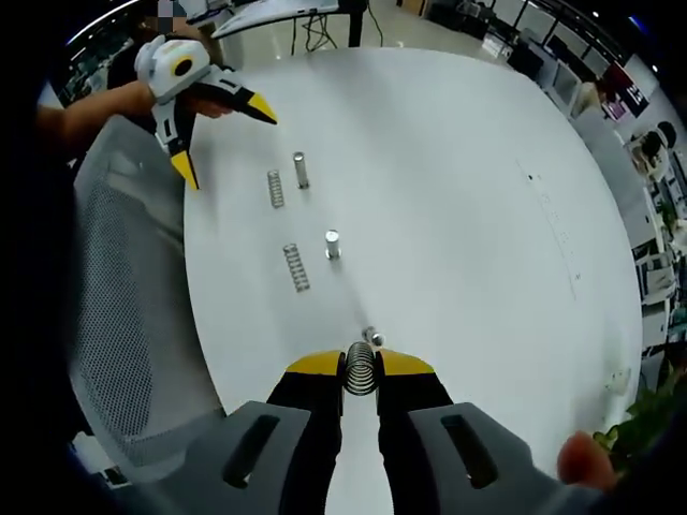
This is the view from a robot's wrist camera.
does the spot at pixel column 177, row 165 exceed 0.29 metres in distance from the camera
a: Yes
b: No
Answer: b
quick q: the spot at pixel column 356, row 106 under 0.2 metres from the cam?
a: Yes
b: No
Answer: b
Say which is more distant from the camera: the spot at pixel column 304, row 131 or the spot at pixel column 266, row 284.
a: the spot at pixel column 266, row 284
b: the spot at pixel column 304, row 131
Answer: b
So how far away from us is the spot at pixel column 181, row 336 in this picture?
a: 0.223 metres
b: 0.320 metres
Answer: a
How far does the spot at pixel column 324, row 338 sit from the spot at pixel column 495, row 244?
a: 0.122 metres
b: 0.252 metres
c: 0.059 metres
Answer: b
